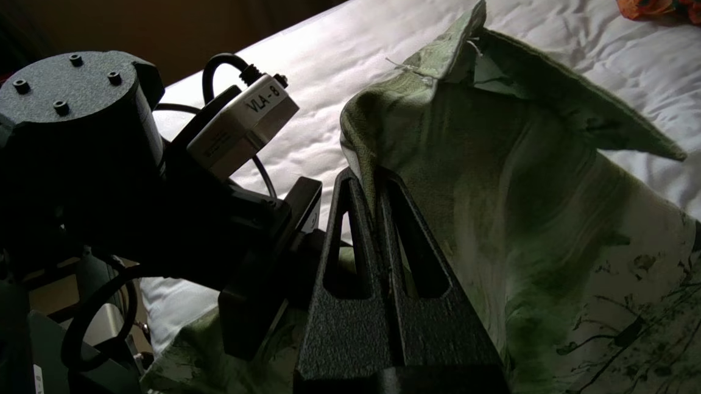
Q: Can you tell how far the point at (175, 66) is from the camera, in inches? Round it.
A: It's roughly 66 inches from the lens.
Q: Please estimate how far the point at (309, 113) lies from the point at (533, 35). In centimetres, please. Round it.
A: approx 42 centimetres
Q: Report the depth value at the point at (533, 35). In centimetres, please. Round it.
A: 70 centimetres from the camera.
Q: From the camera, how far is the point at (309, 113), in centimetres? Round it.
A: I'd estimate 69 centimetres.
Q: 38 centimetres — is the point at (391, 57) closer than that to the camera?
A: No.
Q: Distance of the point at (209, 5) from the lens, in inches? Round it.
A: Somewhere near 61 inches.
